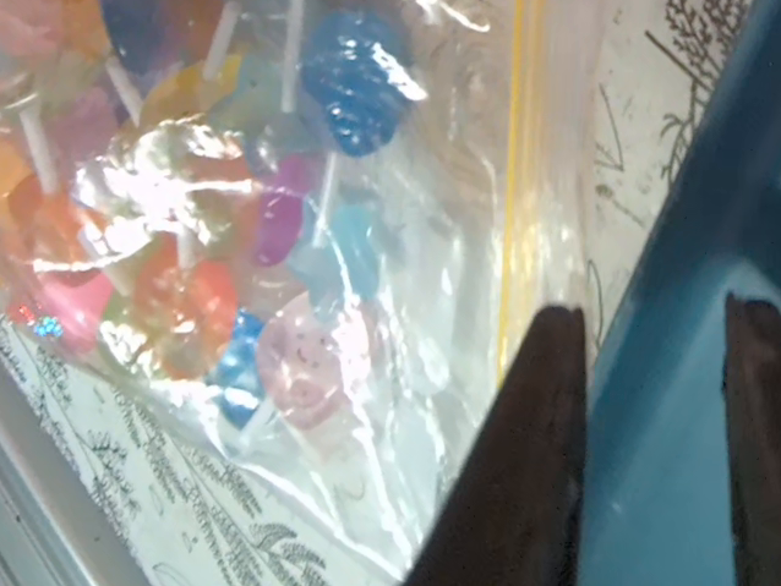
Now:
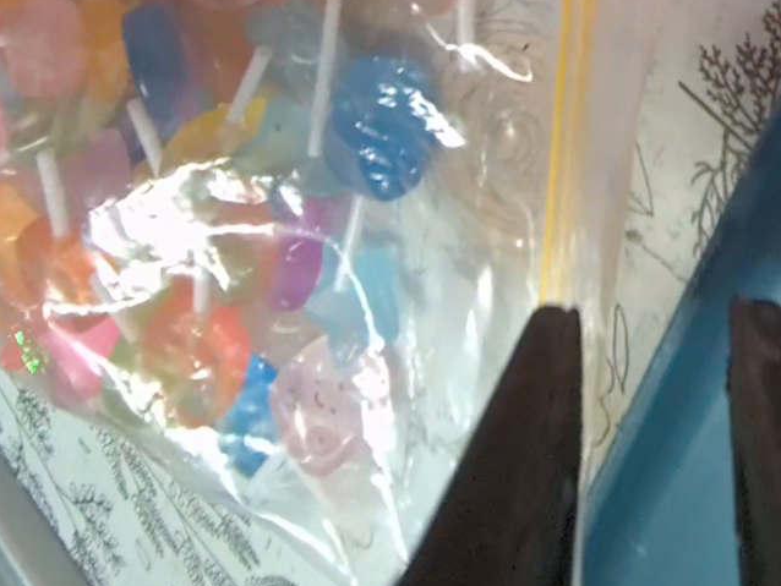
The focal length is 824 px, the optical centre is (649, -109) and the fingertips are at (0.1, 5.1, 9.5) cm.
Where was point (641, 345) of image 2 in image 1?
[611, 301]
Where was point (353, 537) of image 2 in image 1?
[342, 489]
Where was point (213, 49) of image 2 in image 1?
[187, 6]
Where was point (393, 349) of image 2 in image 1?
[370, 304]
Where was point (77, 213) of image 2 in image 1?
[64, 170]
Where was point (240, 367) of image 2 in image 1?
[221, 321]
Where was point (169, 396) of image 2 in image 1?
[154, 349]
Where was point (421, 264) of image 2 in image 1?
[399, 221]
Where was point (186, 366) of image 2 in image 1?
[170, 320]
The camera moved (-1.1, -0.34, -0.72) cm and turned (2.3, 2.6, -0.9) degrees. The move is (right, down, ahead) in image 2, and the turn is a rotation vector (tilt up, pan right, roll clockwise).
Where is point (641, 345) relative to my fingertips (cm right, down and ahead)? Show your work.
In image 1: (611, 301)
Lens distortion: small
Corrected for the turn = (611, 301) rotated by (-2.3, -2.6, 0.9) degrees = (565, 344)
Parallax in x = 565 - 641 = -76 px
Pixels from centre = 565 - 649 = -84 px
Depth = (focal length * move right - pixels from centre * move ahead) / parallax = (824 * (-1.1) - (-84) * (-0.72)) / (-76) = (-906.4 - 60.48) / (-76) = -966.88 / (-76) = 12.7 cm
Right of the camera: about -0.1 cm
Down from the camera: about 6.5 cm
Offset = (right, down, depth) - fingertips = (-0.1, 6.5, 12.7) - (0.1, 5.1, 9.5) = (-0.2, 1.4, 3.2) cm
If I closed now, would that point be between the fingertips? no
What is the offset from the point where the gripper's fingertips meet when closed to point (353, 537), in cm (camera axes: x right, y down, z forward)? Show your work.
In image 1: (342, 489)
Lens distortion: small
Corrected for the turn = (342, 489) rotated by (-2.3, -2.6, 0.9) degrees = (278, 548)
Parallax in x = 278 - 353 = -75 px
Pixels from centre = 278 - 649 = -371 px
Depth = (focal length * move right - pixels from centre * move ahead) / parallax = (824 * (-1.1) - (-371) * (-0.72)) / (-75) = (-906.4 - 267.12) / (-75) = -1173.52 / (-75) = 15.6 cm
Right of the camera: about -5.6 cm
Down from the camera: about 11.5 cm
Offset = (right, down, depth) - fingertips = (-5.6, 11.5, 15.6) - (0.1, 5.1, 9.5) = (-5.7, 6.4, 6.1) cm
If I closed now, would that point be between the fingertips? no
